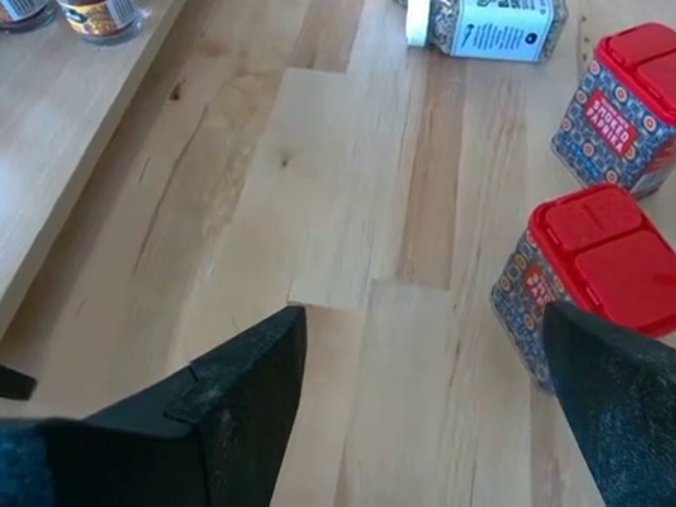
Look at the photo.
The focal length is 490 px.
**Question:** Would the test x < width / 2 evaluate to true for the red paprika tin at pixel (654, 95)?
**Answer:** No.

**Question:** If this photo were cut into a left photo and a right photo, which one, right or left, would the red lid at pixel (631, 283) mostly fit into?
**Answer:** Right.

